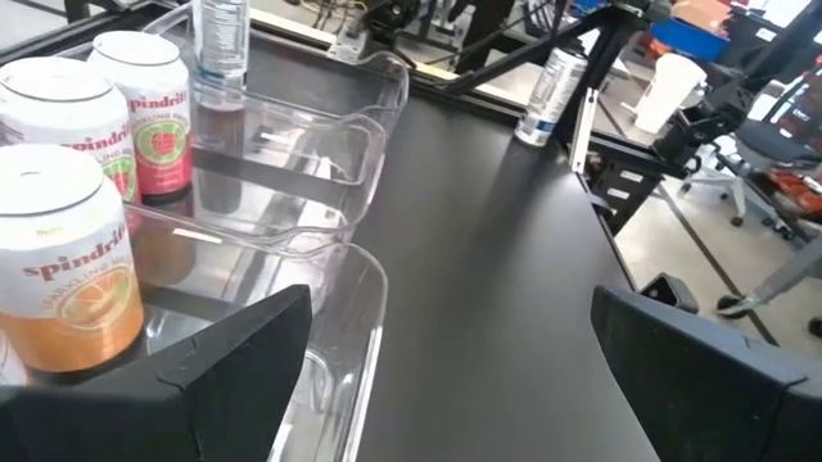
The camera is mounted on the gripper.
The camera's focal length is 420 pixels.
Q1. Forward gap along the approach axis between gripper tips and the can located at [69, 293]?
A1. 8.5 centimetres

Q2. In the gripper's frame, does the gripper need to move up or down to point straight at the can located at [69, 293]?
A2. down

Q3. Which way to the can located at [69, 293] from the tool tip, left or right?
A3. left

